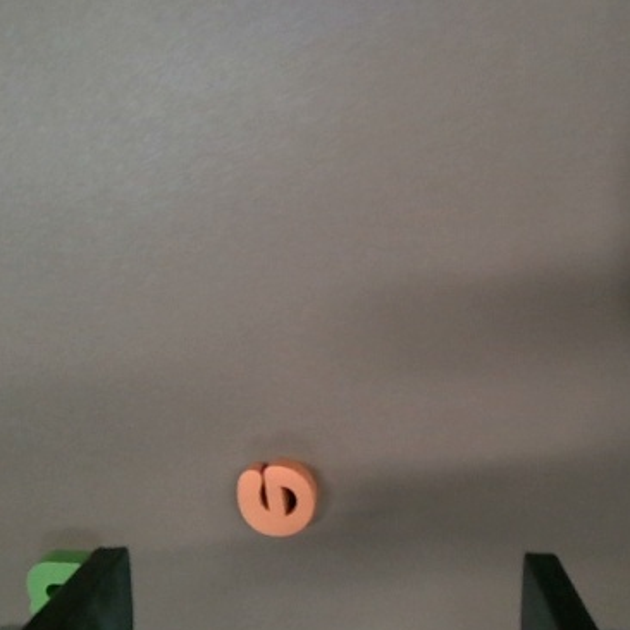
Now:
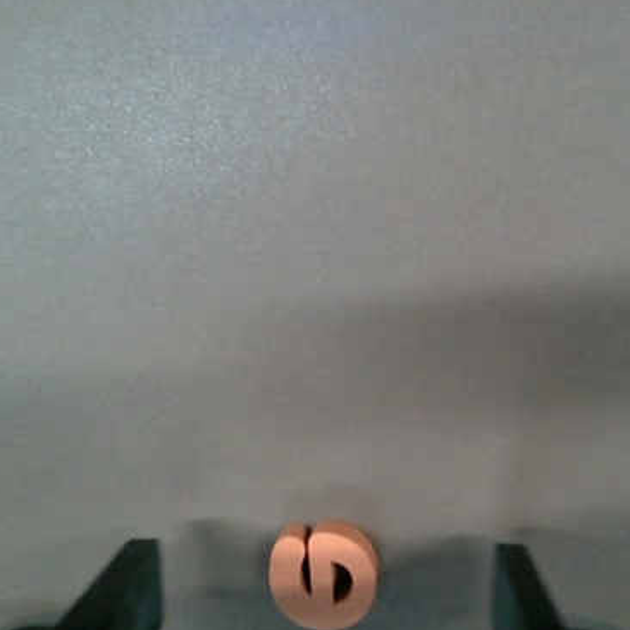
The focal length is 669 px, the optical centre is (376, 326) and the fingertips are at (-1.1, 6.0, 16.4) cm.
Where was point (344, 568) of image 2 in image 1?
[290, 491]
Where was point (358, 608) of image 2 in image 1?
[303, 518]
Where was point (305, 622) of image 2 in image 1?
[264, 529]
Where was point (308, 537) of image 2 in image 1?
[264, 470]
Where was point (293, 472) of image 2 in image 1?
[254, 424]
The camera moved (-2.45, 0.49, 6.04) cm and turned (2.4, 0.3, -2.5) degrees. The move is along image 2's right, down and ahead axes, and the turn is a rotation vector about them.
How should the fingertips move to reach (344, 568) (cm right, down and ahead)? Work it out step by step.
Match in image 1: (290, 491)
Lens distortion: small
Without the rotation = (290, 491) rotated by (-2.4, -0.3, 2.5) degrees = (278, 517)
Disparity in x = 278 - 344 = -66 px
Pixels from centre = 278 - 376 = -98 px
Depth = (focal length * move right - pixels from centre * move ahead) / disparity = (669 * (-2.45) - (-98) * 6.04) / (-66) = (-1639.05 - (-591.92)) / (-66) = -1047.13 / (-66) = 15.9 cm
Right of the camera = (x - centre x) * depth / focal length = (344 - 376) * 15.9 / 669 = -0.8 cm
Down from the camera = (y - centre y) * depth / focal length = (568 - 326) * 15.9 / 669 = 5.8 cm
Offset = (right, down, depth) - fingertips = (-0.8, 5.8, 15.9) - (-1.1, 6.0, 16.4) = (0.3, -0.2, -0.5) cm
Between the fingers? yes
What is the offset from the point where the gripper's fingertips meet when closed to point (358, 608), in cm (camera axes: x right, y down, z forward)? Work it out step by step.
Match in image 1: (303, 518)
Lens distortion: small
Without the rotation = (303, 518) rotated by (-2.4, -0.3, 2.5) degrees = (289, 545)
Disparity in x = 289 - 358 = -69 px
Pixels from centre = 289 - 376 = -87 px
Depth = (focal length * move right - pixels from centre * move ahead) / disparity = (669 * (-2.45) - (-87) * 6.04) / (-69) = (-1639.05 - (-525.48)) / (-69) = -1113.57 / (-69) = 16.1 cm
Right of the camera = (x - centre x) * depth / focal length = (358 - 376) * 16.1 / 669 = -0.4 cm
Down from the camera = (y - centre y) * depth / focal length = (608 - 326) * 16.1 / 669 = 6.8 cm
Offset = (right, down, depth) - fingertips = (-0.4, 6.8, 16.1) - (-1.1, 6.0, 16.4) = (0.7, 0.8, -0.3) cm
Between the fingers? yes
